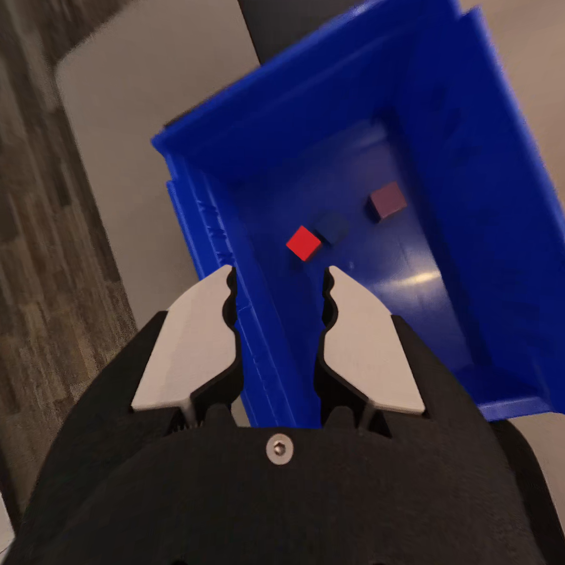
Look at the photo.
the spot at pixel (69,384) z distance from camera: 138.0 cm.
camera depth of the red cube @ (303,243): 23.0 cm.
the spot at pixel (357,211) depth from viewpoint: 24.2 cm.
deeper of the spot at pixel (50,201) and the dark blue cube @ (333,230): The spot at pixel (50,201).
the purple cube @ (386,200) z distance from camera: 21.1 cm.
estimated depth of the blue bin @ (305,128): 21.9 cm.
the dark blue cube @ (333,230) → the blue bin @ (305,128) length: 9.8 cm.
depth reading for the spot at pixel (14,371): 150.2 cm.
